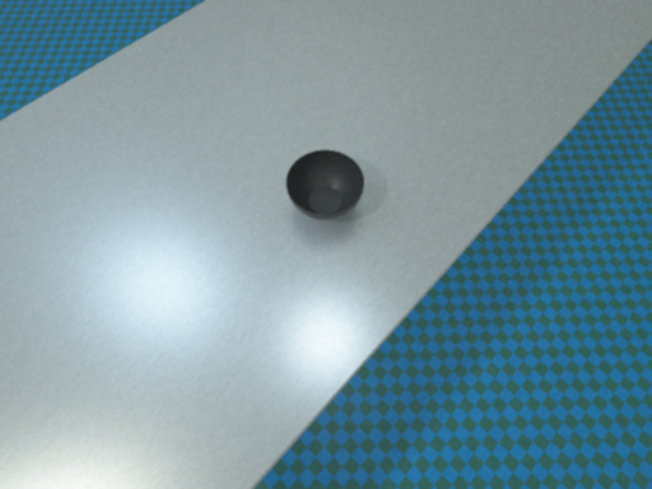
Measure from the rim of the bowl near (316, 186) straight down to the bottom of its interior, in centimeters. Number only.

4.2

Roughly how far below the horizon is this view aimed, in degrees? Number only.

65

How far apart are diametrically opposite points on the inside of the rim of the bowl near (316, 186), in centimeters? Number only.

9.1

